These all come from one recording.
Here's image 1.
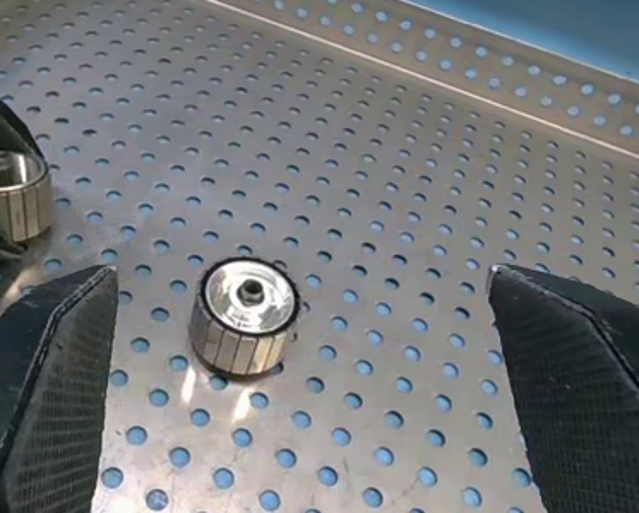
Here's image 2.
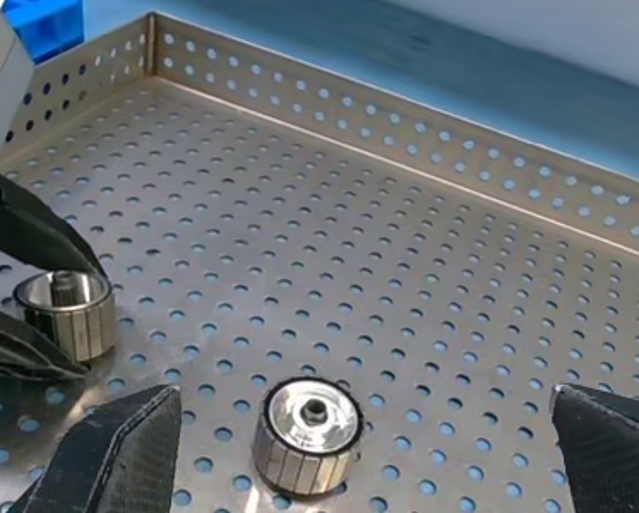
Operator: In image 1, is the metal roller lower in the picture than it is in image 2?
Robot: No
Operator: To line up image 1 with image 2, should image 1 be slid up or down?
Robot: Down
